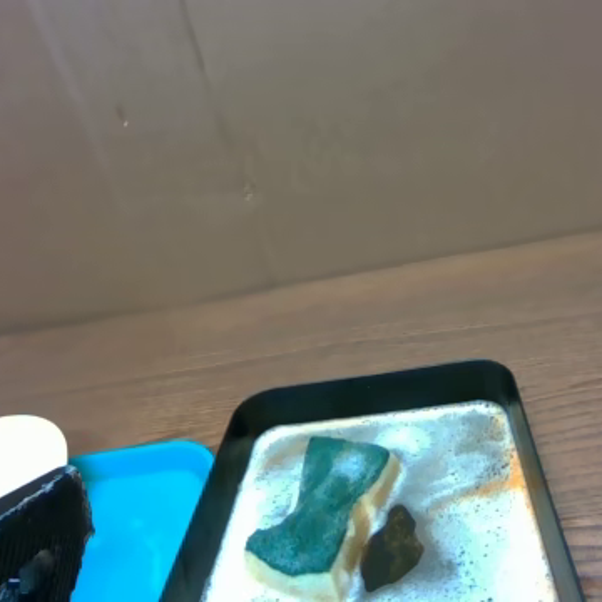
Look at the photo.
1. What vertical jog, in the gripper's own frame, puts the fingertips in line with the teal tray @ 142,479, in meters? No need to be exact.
0.21 m down
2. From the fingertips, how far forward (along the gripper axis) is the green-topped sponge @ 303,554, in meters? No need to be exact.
0.12 m
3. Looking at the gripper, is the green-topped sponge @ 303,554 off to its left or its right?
left
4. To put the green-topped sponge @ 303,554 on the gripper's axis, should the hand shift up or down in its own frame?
down
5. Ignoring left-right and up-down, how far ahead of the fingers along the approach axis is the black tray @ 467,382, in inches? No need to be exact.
9 in
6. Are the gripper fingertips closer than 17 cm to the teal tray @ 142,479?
no
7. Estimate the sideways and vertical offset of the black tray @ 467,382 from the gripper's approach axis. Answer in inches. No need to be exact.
3 in to the right / 5 in down
